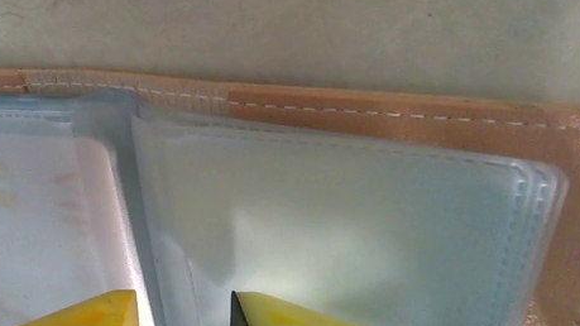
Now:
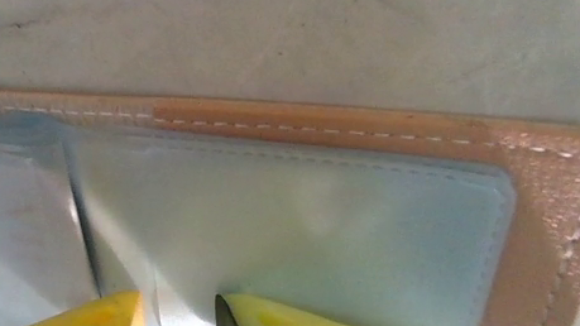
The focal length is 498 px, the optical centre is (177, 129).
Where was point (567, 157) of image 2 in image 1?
out of view
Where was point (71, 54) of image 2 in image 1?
[217, 13]
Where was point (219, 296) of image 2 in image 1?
moved
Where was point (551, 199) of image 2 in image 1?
out of view
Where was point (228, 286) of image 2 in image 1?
moved
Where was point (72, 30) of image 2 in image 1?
out of view
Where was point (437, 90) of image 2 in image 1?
out of view
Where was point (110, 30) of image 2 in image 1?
out of view
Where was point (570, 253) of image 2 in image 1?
out of view
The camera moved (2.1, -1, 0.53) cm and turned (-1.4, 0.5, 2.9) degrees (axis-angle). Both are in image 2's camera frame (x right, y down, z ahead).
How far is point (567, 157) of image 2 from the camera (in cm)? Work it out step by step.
Same point in image 1: out of view, so can't triangulate
Depth ≈ 5.9 cm
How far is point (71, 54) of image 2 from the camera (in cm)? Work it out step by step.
Same point in image 1: (217, 13)
Lens distortion: small
Without the rotation = (217, 13) rotated by (1.4, -0.5, -2.9) degrees = (207, -2)
Disparity in x = 207 - 71 = 136 px
Pixels from centre = 207 - 177 = 30 px
Depth = (focal length * move right - pixels from centre * move ahead) / disparity = (498 * 2.1 - 30 * 0.53) / 136 = (1045.8 - 15.9) / 136 = 1029.9 / 136 = 7.6 cm
